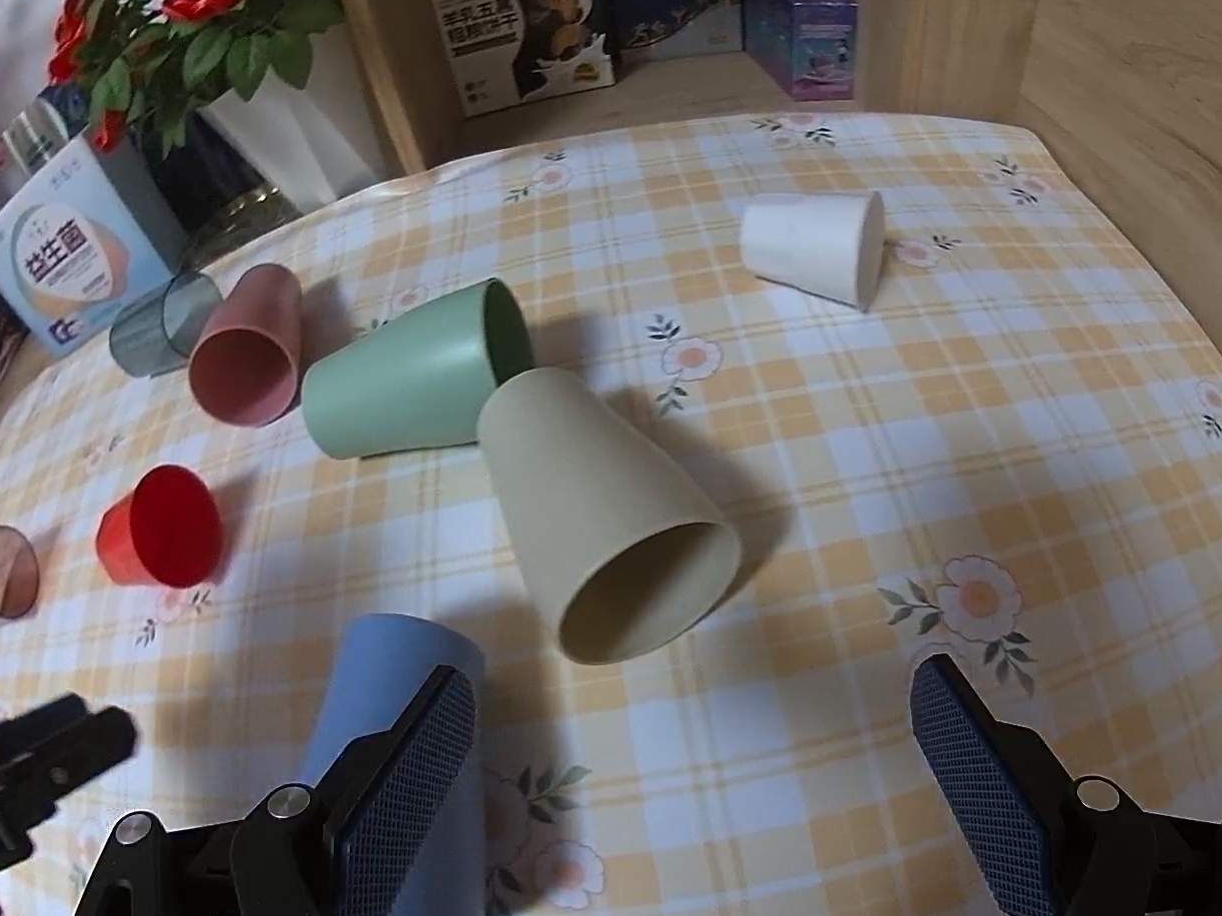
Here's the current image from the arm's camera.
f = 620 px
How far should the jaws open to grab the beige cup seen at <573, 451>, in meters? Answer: Best guess: 0.063 m.
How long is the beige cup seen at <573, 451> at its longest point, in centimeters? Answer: 11.9 cm end to end.
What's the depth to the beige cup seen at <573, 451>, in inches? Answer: Roughly 8.1 in from the viewpoint.
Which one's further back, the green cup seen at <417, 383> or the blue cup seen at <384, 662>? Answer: The green cup.
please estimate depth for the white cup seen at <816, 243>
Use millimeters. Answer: The depth is 284 mm.
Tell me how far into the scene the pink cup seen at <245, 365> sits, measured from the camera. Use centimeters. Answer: Somewhere near 31.6 cm.
